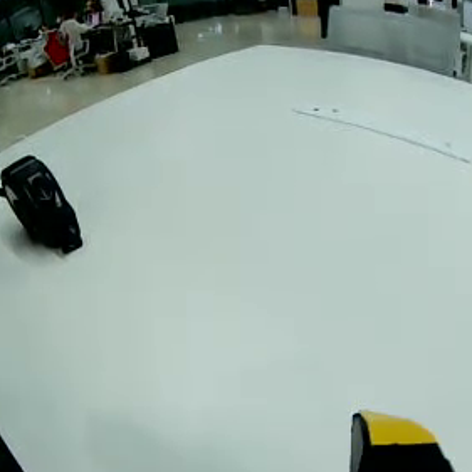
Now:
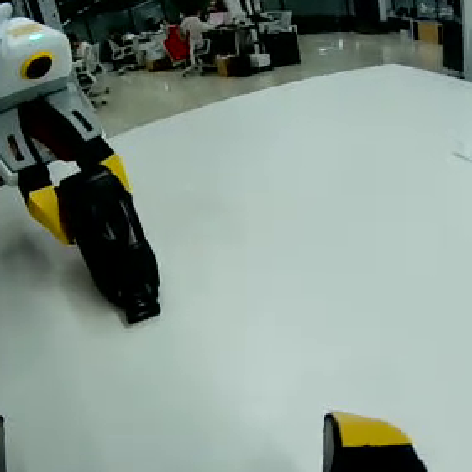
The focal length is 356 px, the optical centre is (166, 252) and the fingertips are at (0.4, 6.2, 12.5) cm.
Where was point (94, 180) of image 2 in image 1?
[29, 169]
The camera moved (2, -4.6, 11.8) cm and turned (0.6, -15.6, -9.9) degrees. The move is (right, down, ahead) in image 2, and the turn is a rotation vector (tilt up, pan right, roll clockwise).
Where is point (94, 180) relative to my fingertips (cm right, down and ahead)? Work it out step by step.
In image 1: (29, 169)
Lens distortion: too large to triangulate
Depth ≈ 23.5 cm
Right of the camera ≈ -4.9 cm
Down from the camera ≈ -4.9 cm
From the fingertips = (right, down, depth) - fingertips = (-4.9, -4.9, 23.5) - (0.4, 6.2, 12.5) = (-5.3, -11.1, 11.0) cm
Between the fingers? no
